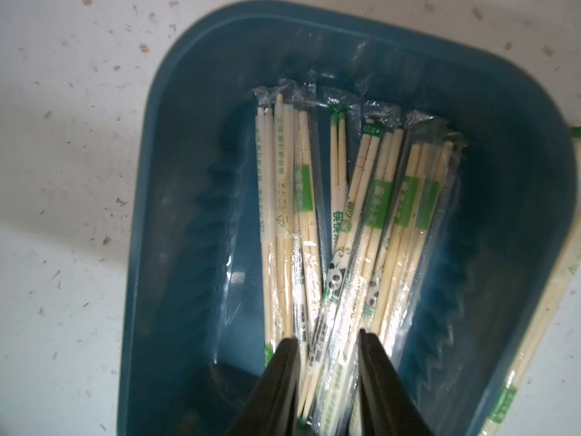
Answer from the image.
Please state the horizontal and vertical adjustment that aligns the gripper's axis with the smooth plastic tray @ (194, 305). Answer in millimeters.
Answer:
86 mm to the left, 34 mm down.
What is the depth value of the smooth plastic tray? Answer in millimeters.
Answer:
161 mm.
